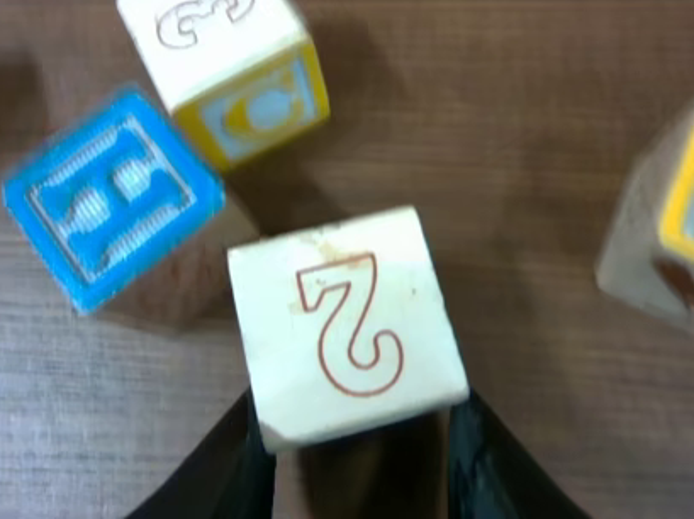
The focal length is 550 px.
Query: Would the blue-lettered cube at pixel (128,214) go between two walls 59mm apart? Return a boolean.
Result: True
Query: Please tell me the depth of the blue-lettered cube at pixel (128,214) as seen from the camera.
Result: 9.2cm
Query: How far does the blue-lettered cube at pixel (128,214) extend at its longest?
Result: 4.3cm
